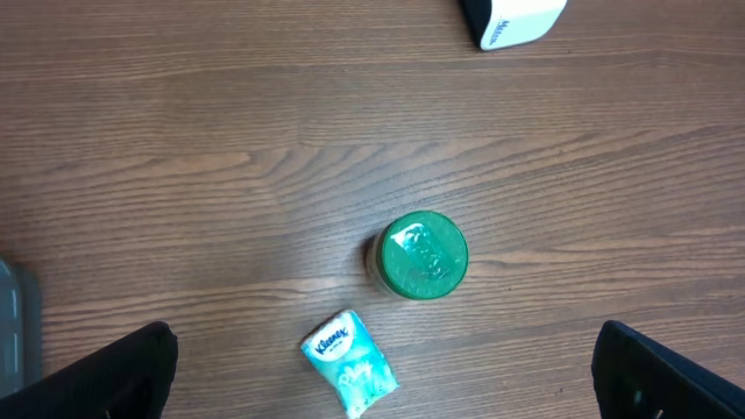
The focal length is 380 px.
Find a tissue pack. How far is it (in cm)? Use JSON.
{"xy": [350, 363], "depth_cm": 29.9}
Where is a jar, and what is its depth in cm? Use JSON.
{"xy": [421, 255], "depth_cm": 27.2}
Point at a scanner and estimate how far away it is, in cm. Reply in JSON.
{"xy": [512, 18], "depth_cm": 37.3}
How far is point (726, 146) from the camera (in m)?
0.441
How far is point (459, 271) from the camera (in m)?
0.276
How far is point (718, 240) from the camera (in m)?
0.413
